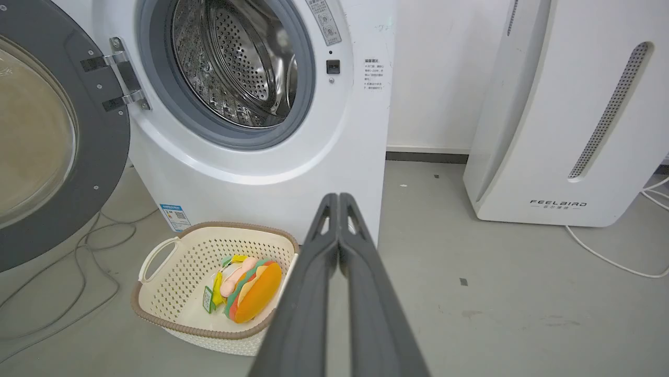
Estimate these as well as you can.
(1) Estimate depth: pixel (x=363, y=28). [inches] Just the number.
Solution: 14.8
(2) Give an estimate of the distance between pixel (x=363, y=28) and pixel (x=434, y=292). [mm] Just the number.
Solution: 579
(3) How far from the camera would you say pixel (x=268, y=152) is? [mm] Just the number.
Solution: 559
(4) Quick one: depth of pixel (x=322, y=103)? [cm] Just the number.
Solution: 47.4
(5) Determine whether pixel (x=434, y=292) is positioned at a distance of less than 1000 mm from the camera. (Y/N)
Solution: Y
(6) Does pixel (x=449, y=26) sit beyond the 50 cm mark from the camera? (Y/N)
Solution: Y
